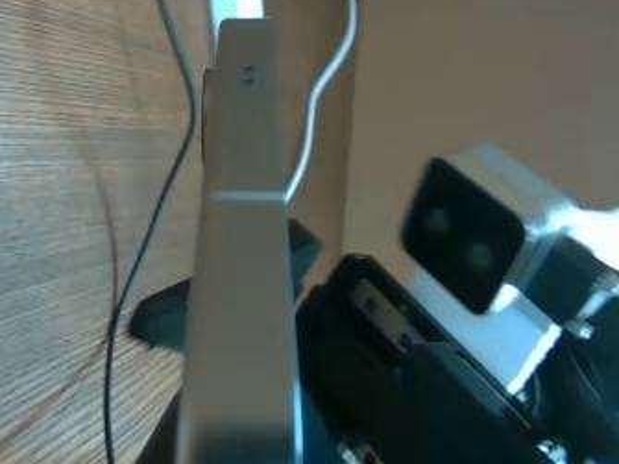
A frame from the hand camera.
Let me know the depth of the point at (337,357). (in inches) 9.2 inches
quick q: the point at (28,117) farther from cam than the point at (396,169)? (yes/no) No
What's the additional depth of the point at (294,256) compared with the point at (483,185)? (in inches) 1.6 inches
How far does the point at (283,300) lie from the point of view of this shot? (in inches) 2.9 inches
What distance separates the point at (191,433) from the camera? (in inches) 2.4 inches
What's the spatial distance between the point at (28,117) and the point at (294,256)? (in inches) 6.1 inches
